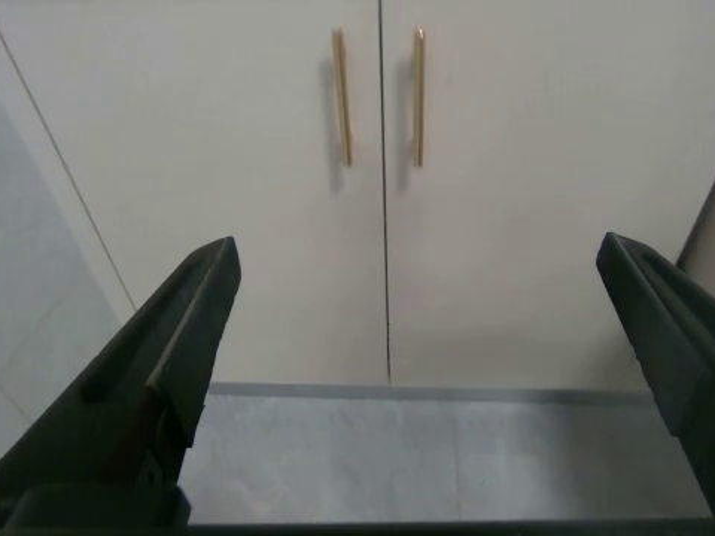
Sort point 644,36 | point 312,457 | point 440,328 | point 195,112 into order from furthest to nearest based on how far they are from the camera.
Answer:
point 312,457 → point 440,328 → point 195,112 → point 644,36

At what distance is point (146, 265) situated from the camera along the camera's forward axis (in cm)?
72.8

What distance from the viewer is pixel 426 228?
647 millimetres

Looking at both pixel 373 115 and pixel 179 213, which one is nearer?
pixel 373 115

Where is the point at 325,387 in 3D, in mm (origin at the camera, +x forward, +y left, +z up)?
(951, 57, -233)

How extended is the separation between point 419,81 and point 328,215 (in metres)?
0.222

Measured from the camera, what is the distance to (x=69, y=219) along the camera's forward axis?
27.03 inches

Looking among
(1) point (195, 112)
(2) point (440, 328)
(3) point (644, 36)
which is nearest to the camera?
(3) point (644, 36)

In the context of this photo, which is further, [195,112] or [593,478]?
[593,478]

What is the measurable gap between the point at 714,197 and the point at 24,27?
824 millimetres

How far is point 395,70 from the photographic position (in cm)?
51.6

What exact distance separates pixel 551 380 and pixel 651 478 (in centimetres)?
24.6

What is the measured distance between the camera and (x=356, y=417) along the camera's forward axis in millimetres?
938

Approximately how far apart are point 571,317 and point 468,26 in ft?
1.522

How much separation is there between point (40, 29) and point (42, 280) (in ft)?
0.992

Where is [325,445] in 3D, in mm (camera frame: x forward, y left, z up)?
(903, 55, -330)

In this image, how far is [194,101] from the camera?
560 millimetres

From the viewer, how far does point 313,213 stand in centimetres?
64.6

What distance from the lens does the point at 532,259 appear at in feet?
2.183

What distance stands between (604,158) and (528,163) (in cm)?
8.9

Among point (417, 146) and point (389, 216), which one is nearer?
point (417, 146)

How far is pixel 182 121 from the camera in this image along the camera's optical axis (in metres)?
0.578

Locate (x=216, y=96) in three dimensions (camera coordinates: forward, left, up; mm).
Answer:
(554, 154, 192)
